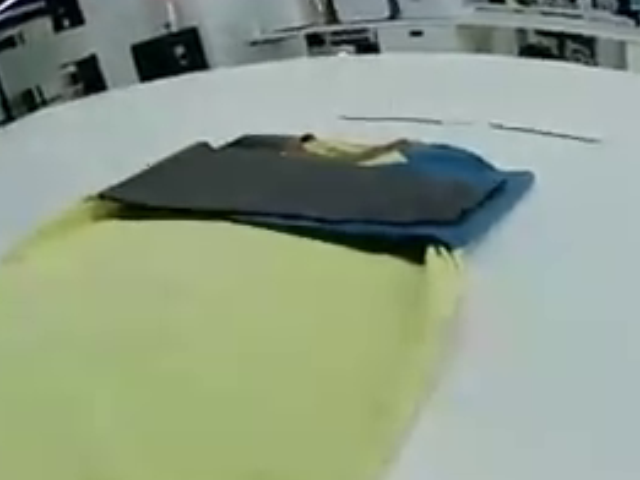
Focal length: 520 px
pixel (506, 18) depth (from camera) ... 2.427m
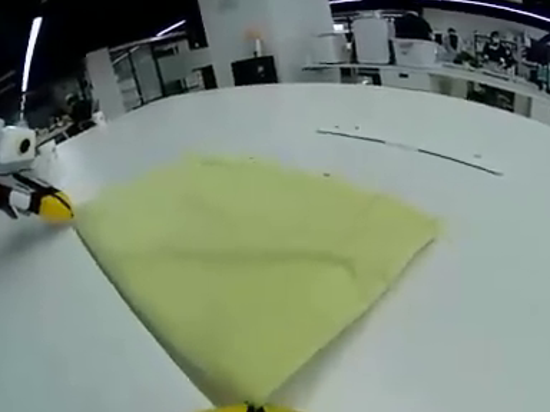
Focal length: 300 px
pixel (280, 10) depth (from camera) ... 2.400m
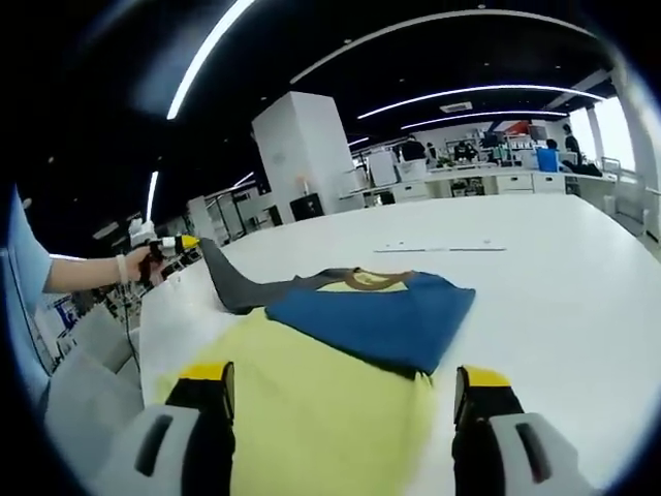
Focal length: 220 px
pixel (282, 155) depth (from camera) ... 2.766m
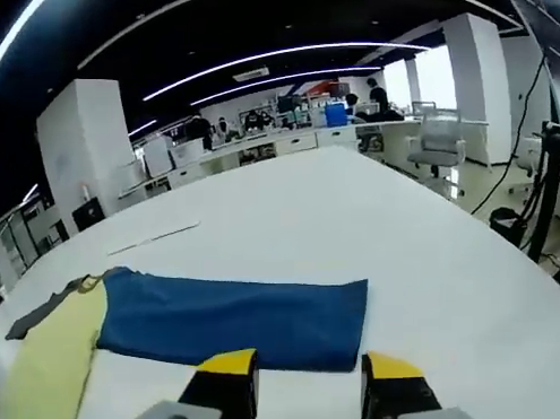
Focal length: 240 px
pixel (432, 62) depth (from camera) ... 3.673m
